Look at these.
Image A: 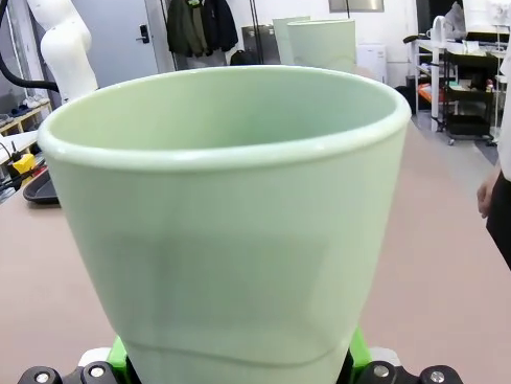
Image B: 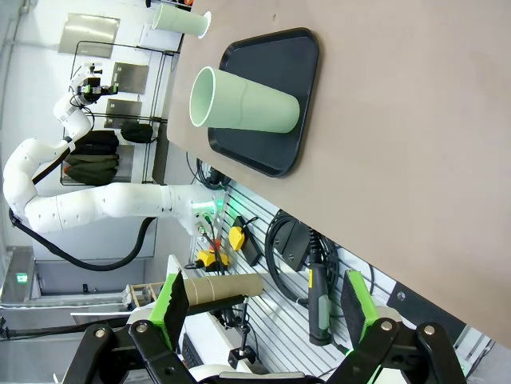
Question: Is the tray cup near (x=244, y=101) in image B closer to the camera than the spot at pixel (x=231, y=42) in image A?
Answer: yes

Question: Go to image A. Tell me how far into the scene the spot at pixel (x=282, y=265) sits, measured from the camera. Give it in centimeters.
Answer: approximately 6.0 centimetres

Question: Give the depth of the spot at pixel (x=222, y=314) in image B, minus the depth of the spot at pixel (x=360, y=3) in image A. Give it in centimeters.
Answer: -282.7 centimetres

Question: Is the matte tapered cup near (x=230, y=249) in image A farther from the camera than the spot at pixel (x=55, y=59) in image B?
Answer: no

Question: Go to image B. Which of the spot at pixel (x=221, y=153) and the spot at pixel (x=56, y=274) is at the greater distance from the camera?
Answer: the spot at pixel (x=56, y=274)

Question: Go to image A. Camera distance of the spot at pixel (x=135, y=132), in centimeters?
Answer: approximately 10.5 centimetres

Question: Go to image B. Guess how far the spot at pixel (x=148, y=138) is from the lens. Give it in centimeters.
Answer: approximately 379.2 centimetres

